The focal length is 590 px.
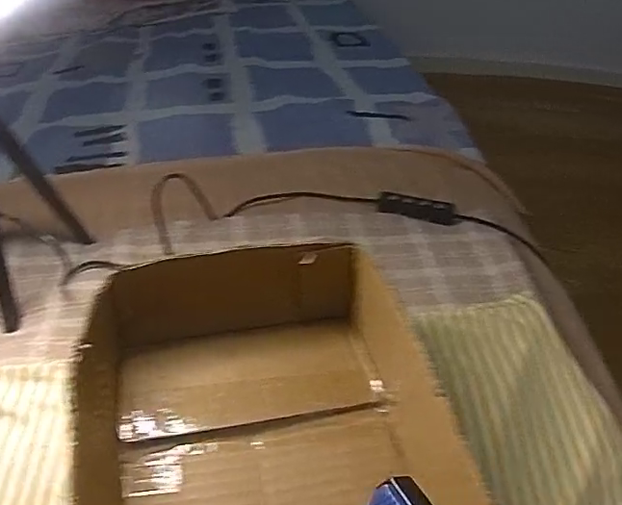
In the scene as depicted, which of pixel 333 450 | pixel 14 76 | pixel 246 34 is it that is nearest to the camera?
pixel 333 450

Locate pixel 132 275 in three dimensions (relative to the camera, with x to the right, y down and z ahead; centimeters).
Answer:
(-10.7, 1.4, 34.5)

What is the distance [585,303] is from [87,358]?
0.910m

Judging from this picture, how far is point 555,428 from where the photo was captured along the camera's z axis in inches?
13.18

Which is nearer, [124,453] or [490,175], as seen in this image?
[124,453]

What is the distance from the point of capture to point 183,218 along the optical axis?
0.504m

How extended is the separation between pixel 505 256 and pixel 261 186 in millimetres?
229

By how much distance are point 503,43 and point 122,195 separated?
5.144 ft

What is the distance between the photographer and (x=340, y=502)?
29.5cm

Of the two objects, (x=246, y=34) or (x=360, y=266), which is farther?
(x=246, y=34)

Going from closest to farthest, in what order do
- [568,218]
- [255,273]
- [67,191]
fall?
[255,273] → [67,191] → [568,218]

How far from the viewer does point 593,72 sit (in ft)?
5.916

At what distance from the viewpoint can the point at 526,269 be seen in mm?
461

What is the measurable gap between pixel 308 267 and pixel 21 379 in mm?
202

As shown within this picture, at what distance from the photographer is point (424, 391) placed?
0.980 feet

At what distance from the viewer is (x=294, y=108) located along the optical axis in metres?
0.726

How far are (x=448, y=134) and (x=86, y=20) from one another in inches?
29.08

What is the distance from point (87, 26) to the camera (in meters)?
1.030

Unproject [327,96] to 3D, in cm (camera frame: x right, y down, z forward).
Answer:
(2.9, -20.4, 76.6)

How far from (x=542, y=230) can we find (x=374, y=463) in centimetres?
94.1

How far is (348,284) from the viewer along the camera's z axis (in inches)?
15.21

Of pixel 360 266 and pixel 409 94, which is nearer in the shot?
pixel 360 266

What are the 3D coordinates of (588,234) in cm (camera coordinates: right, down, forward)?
(58.3, -4.9, 113.4)
